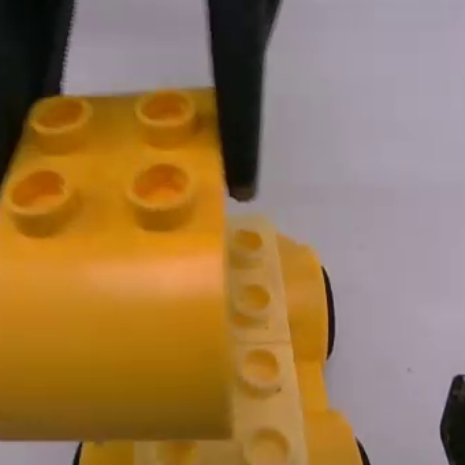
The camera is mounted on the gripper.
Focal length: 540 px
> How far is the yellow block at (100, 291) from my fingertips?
approx. 40 mm
